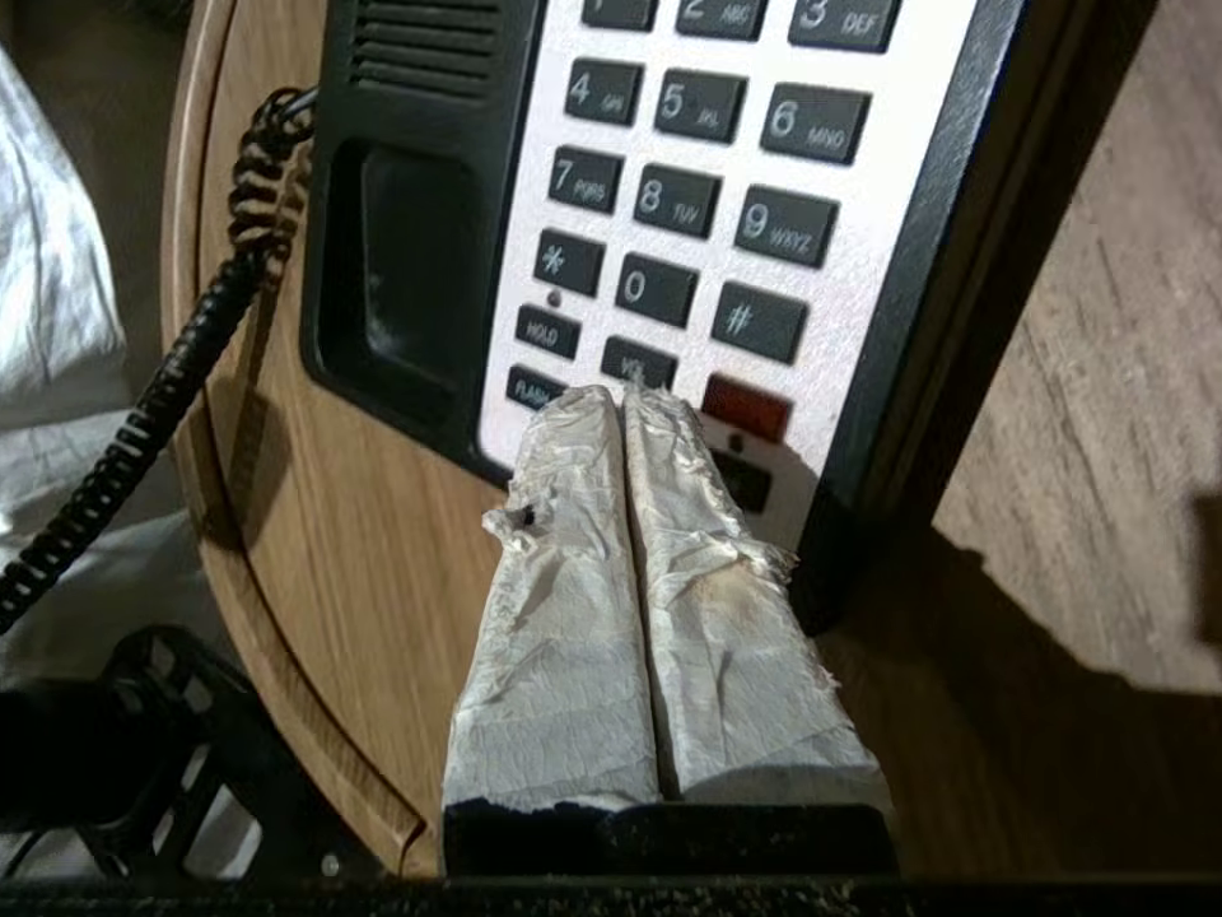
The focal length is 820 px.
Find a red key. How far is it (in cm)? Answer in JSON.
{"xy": [747, 408], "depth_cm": 12.9}
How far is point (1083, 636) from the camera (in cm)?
13.1
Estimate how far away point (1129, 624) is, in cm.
12.7
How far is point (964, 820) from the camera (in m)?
0.147
